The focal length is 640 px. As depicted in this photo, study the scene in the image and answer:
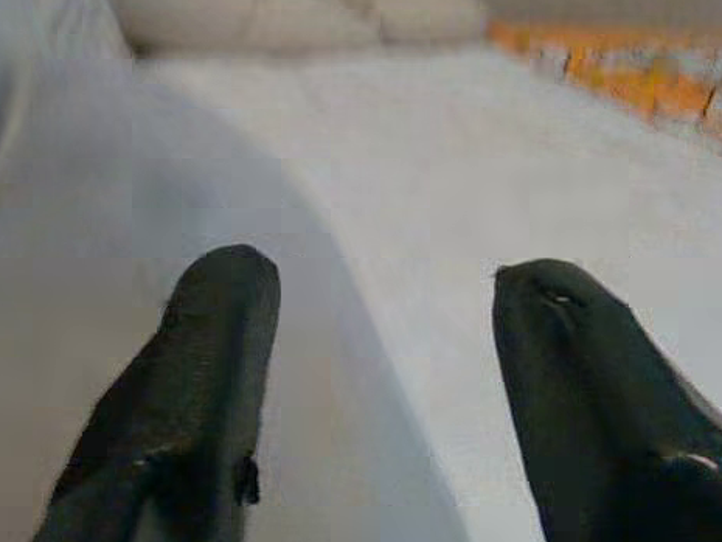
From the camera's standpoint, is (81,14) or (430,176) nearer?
(81,14)

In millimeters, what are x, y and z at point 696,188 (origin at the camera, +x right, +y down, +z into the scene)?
(380, -94, 726)

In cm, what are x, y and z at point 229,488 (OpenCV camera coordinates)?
(-1.4, 2.2, 6.6)

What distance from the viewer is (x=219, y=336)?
0.074m

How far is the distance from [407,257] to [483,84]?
0.524 meters

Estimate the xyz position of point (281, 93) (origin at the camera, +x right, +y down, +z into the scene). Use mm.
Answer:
(-109, -243, 856)

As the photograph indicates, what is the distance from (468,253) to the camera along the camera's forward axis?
0.562m

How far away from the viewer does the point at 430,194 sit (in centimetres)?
65.4

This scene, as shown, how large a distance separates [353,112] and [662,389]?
2.608 feet

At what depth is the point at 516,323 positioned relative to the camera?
0.091 metres

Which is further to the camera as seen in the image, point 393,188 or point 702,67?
point 702,67

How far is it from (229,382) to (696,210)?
71.9 centimetres

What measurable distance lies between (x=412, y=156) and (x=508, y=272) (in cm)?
65.0

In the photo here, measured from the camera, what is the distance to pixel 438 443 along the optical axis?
37.4 cm

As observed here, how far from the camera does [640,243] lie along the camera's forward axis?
2.008 ft

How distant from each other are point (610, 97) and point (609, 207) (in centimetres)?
38.5

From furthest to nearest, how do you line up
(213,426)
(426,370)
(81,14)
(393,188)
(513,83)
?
(513,83), (393,188), (81,14), (426,370), (213,426)

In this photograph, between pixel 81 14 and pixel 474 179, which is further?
pixel 474 179

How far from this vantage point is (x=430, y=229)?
59.4cm

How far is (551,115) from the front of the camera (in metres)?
0.886

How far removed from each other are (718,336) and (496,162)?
1.053 feet

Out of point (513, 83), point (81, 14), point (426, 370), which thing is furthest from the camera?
point (513, 83)

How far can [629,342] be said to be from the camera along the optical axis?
7.4 cm
